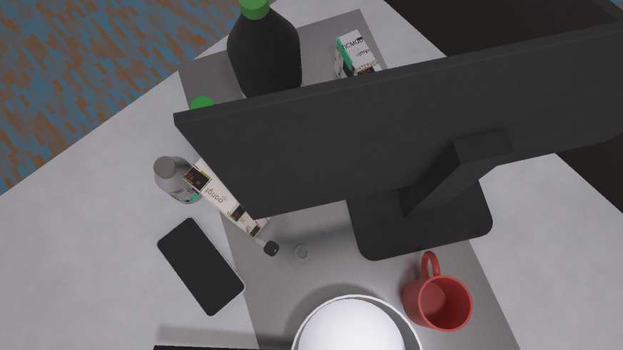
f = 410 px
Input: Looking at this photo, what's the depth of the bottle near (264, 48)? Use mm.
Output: Approximately 450 mm.
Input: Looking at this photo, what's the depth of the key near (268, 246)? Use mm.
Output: Approximately 643 mm.
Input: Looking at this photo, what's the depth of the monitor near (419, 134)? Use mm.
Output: Approximately 360 mm.
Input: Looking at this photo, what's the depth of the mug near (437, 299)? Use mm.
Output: Approximately 614 mm.
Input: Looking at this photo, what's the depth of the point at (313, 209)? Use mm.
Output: Approximately 662 mm.
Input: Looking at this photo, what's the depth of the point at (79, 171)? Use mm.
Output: Approximately 690 mm.
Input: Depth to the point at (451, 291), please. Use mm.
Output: Approximately 579 mm.
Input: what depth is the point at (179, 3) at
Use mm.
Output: Approximately 1574 mm.
